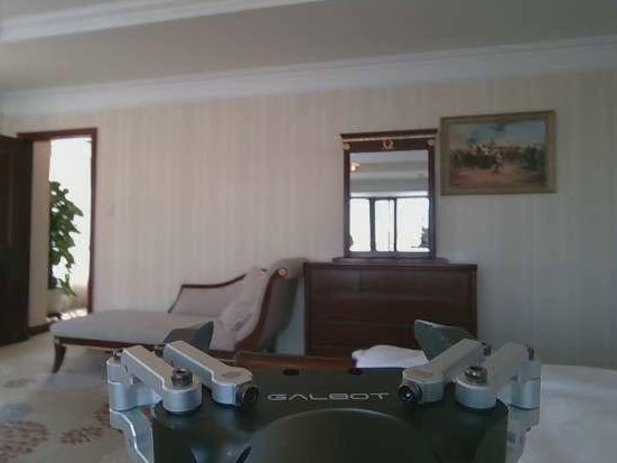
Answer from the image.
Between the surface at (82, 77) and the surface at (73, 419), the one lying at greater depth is the surface at (82, 77).
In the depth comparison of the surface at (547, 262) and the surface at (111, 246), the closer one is the surface at (547, 262).
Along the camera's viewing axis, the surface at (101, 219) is 4.08 meters out.
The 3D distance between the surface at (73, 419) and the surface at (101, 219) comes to 2.10 meters.
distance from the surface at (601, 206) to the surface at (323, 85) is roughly 2.30 meters
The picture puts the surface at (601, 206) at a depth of 3.27 meters.
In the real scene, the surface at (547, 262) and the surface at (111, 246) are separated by 3.68 meters, point to point.
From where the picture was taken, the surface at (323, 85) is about 3.70 meters away.
